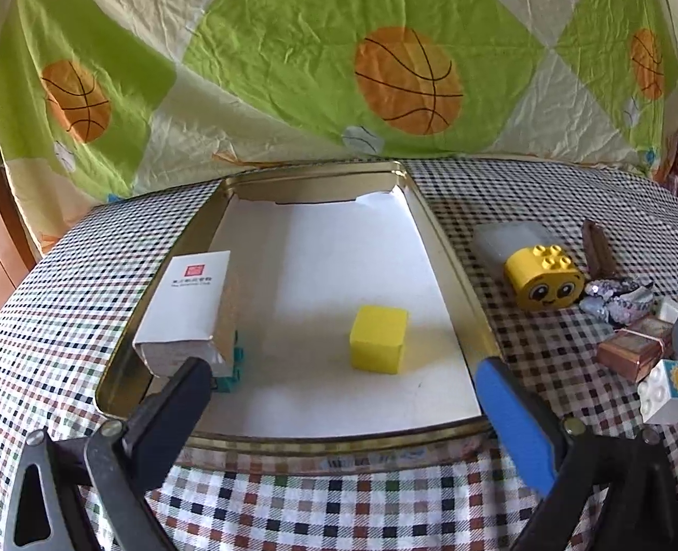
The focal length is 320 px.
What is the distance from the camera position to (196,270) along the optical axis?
168 mm

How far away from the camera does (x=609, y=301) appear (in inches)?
6.94

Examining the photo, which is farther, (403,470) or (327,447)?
(403,470)

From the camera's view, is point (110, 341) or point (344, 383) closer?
point (344, 383)

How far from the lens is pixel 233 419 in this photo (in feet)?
0.512

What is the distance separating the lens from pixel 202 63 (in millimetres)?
334

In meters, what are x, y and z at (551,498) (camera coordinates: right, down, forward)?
(0.045, 0.047, 0.043)

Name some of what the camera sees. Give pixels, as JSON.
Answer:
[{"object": "tin tray", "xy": [433, 246]}]

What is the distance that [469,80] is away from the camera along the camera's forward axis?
36.2cm

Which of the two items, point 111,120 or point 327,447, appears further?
point 111,120

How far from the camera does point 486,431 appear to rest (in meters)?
0.108

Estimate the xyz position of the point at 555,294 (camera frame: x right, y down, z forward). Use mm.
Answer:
(162, 15, 198)

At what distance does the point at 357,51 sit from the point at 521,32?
257 millimetres

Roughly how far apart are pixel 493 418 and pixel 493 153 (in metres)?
0.475

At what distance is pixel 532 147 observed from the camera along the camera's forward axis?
432 millimetres

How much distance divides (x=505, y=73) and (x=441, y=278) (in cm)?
37.0

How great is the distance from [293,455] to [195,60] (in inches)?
18.22

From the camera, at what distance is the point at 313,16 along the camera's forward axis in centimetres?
30.3
